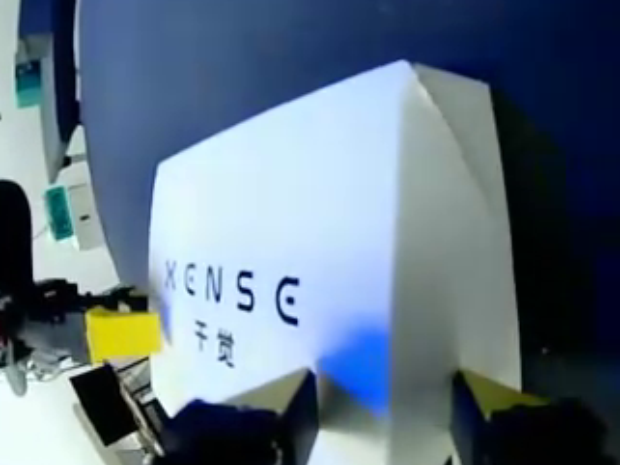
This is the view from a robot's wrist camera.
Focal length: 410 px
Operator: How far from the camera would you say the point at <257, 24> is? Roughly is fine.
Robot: 20cm
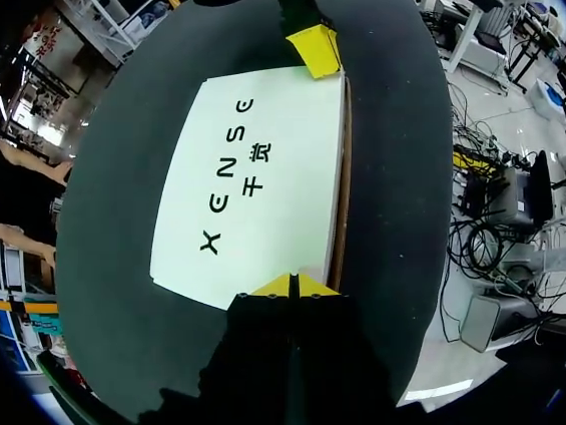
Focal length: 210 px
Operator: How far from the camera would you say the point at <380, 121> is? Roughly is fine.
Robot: 17cm
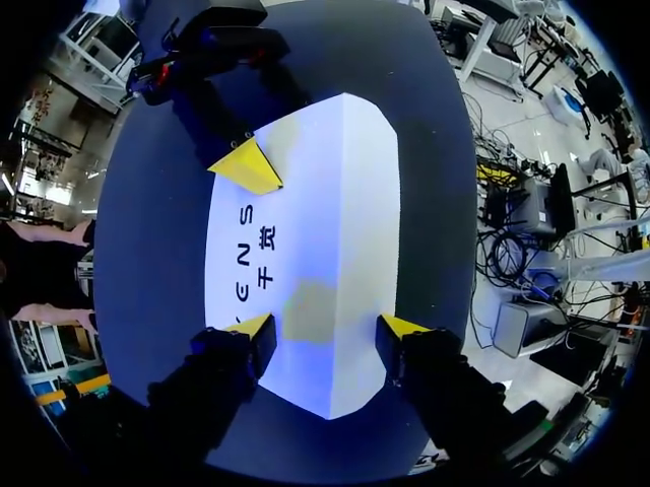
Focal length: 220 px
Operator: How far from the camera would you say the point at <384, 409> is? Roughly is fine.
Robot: 17cm
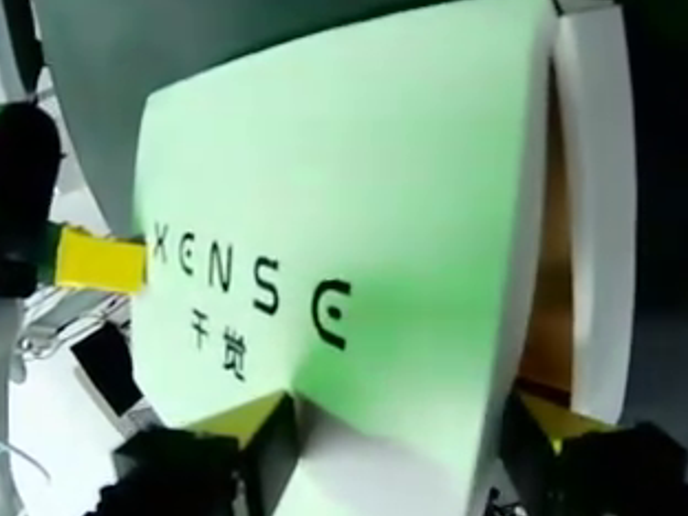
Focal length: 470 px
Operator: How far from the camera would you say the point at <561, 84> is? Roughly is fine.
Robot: 8cm
